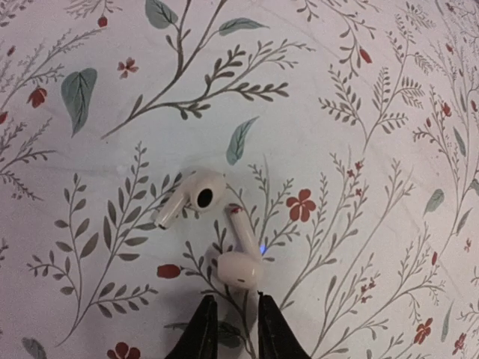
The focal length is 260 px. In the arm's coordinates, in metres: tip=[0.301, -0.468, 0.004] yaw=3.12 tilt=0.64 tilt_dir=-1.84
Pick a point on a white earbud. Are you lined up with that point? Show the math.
White earbud: pixel (240, 269)
Where the gripper would land, going straight down: (236, 302)
Error right in the picture ≈ 0.001 m
Error up in the picture ≈ 0.015 m
Picture right, in the arm's axes = (cos(yaw), sin(yaw)) = (cos(3.12), sin(3.12)) = (-1.000, 0.022)
Picture up, in the arm's axes = (-sin(yaw), cos(yaw)) = (-0.022, -1.000)
Move = error right · picture right + error up · picture up = 0.001 · (-1.000, 0.022) + 0.015 · (-0.022, -1.000) = (-0.001, -0.015) m
Target = tip + move = (0.301, -0.468) + (-0.001, -0.015) = (0.300, -0.483) m
Distance to move = √((-0.001)² + (-0.015)²) = 0.015 m
Lined up (within 0.02 m)? 0.015 < 0.02, so yes
